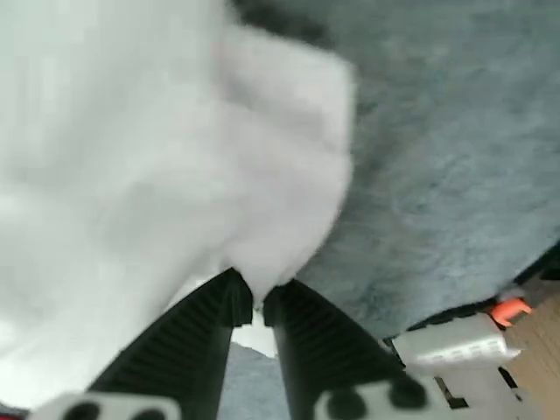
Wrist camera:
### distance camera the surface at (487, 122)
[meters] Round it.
0.13m

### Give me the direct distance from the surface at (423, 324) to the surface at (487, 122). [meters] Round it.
0.13m

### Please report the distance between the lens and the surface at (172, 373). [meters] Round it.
0.08m

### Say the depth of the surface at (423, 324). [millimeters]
216mm

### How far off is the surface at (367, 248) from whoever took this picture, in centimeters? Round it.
16cm

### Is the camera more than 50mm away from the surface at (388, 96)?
yes

